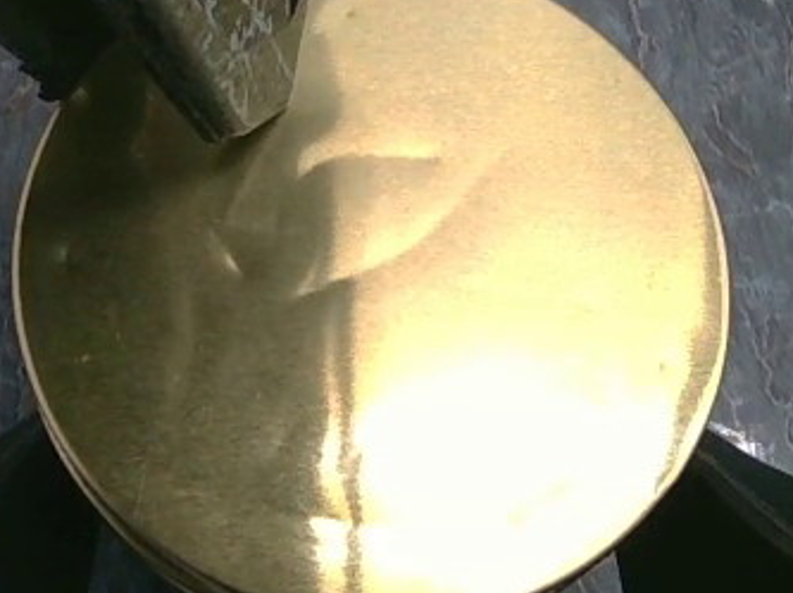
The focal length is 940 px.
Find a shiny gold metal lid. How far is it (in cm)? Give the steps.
Pixel: (372, 360)
Endpoints: (67, 458), (687, 144)
Size in pixels = √((687 - 67)² + (458 - 144)²) = 695 px
Real size ≈ 7.6 cm
Depth = focal length · real size / size in pixels = 940 · 7.6 / 695 = 10.3 cm
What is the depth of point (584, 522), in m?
0.094
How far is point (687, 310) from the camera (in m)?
0.101
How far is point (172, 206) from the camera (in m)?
0.102
